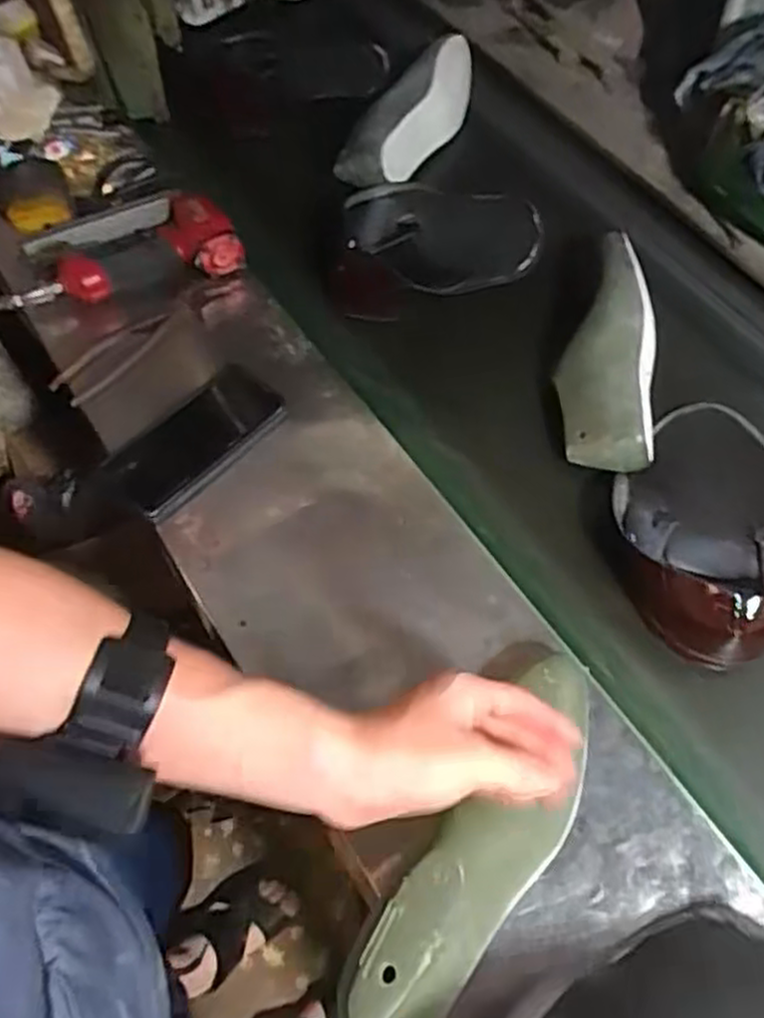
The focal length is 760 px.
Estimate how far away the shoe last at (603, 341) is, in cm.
82.5
